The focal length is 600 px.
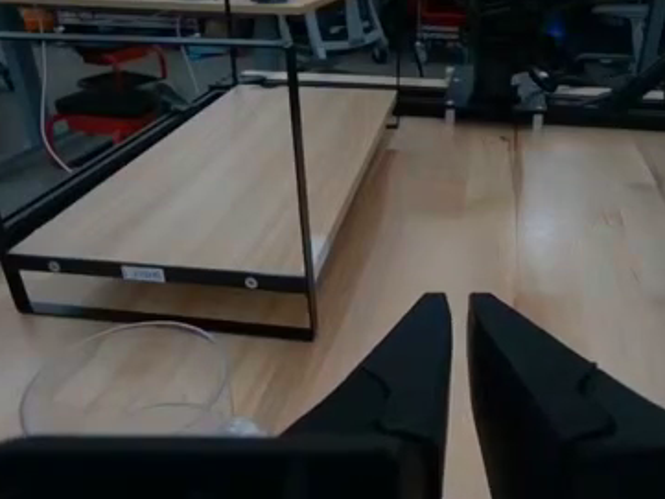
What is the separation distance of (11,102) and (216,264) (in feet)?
11.466

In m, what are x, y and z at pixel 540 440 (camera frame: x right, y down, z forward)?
(0.023, 0.022, 0.065)

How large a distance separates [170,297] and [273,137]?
0.209m

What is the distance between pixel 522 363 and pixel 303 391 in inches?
11.43

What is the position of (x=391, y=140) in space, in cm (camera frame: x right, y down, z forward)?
(7.0, -12.8, 69.5)

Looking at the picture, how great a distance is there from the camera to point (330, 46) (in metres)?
2.926

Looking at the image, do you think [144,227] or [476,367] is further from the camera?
[144,227]

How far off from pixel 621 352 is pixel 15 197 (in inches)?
95.77

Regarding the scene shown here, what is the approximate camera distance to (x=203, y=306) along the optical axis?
430mm

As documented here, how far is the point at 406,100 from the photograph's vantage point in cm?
76.8

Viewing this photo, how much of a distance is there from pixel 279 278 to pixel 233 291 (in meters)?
0.079

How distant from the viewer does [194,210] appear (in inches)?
17.86

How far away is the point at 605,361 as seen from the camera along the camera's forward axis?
357 mm

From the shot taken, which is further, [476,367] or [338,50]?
[338,50]

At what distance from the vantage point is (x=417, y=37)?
320.2 cm

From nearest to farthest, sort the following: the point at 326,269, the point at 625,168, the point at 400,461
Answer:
the point at 400,461 < the point at 326,269 < the point at 625,168

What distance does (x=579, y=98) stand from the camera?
0.732 meters

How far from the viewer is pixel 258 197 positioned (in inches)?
18.42

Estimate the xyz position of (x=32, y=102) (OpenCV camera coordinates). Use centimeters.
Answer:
(-133.2, -66.4, 282.4)

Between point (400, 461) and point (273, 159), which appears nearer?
point (400, 461)

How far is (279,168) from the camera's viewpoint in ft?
1.696

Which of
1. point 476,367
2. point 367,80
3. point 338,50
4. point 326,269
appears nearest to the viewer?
point 476,367

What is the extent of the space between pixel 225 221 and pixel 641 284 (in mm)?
310
